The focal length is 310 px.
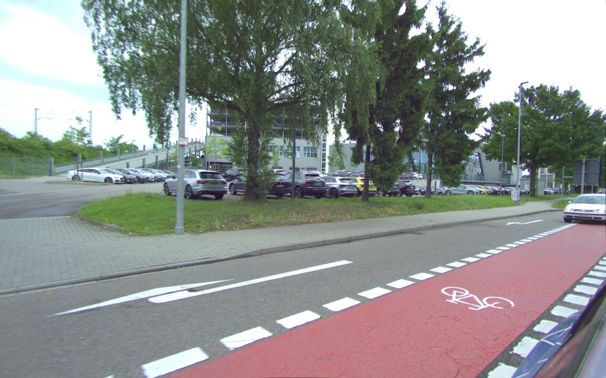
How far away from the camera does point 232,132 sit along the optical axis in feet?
45.2

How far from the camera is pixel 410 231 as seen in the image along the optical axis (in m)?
10.8

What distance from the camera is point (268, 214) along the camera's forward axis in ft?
35.6

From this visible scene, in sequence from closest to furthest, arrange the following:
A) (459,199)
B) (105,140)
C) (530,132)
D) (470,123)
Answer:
(470,123) → (459,199) → (530,132) → (105,140)

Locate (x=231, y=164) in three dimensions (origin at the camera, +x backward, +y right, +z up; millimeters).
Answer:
(-13731, -2938, 863)

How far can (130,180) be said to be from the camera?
32011 millimetres

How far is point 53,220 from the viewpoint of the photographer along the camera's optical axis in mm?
9725

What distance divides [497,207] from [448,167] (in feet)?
17.6

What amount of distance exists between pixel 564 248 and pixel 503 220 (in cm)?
788

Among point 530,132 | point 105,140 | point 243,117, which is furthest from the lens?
point 105,140

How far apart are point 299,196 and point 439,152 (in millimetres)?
9939

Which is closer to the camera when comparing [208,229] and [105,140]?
[208,229]

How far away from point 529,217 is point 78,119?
115 feet

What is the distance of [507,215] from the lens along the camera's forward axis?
17.5 meters

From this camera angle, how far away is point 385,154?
49.3 ft

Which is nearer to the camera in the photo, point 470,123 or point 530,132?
point 470,123

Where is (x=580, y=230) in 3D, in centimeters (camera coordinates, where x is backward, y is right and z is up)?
(-1171, 1054, -164)

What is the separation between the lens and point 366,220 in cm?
1198

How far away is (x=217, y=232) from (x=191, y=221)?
4.00 ft

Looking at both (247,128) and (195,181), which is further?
(195,181)

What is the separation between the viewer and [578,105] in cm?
3567

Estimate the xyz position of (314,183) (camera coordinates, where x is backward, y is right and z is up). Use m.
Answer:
(-18.54, 0.93, 0.10)

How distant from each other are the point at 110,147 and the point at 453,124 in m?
72.3
